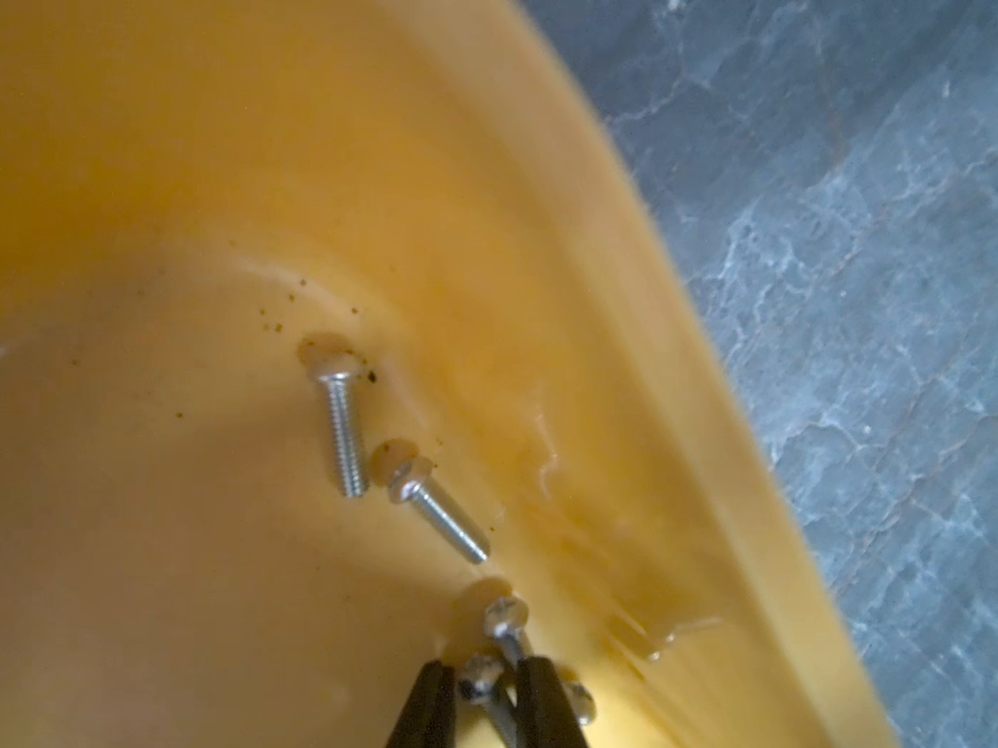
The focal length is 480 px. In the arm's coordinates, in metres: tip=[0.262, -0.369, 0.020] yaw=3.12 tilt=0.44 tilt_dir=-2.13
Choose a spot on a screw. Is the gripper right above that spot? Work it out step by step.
Screw: pixel (479, 677)
Going straight down, the gripper lands at: (473, 694)
Gap right in the image ≈ 0.002 m
Gap up in the image ≈ 0.003 m
Image right, in the arm's axes = (cos(yaw), sin(yaw)) = (cos(3.12), sin(3.12)) = (-1.000, 0.022)
Image up, in the arm's axes = (-sin(yaw), cos(yaw)) = (-0.022, -1.000)
Move = gap right · image right + gap up · image up = 0.002 · (-1.000, 0.022) + 0.003 · (-0.022, -1.000) = (-0.002, -0.003) m
Target = tip + move = (0.262, -0.369) + (-0.002, -0.003) = (0.260, -0.372) m
Length of the move = √((-0.002)² + (-0.003)²) = 0.004 m
Lined up (within 0.02 m)? 0.004 < 0.02, so yes
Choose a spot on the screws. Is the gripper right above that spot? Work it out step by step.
Screws: pixel (341, 434)
Going straight down, the gripper lands at: (473, 694)
Gap right in the image ≈ -0.023 m
Gap up in the image ≈ 0.049 m
Image right, in the arm's axes = (cos(yaw), sin(yaw)) = (cos(3.12), sin(3.12)) = (-1.000, 0.022)
Image up, in the arm's axes = (-sin(yaw), cos(yaw)) = (-0.022, -1.000)
Move = gap right · image right + gap up · image up = -0.023 · (-1.000, 0.022) + 0.049 · (-0.022, -1.000) = (0.022, -0.050) m
Target = tip + move = (0.262, -0.369) + (0.022, -0.050) = (0.284, -0.419) m
Length of the move = √(0.022² + (-0.050)²) = 0.055 m
Lined up (within 0.02 m)? 0.055 ≥ 0.02, so no
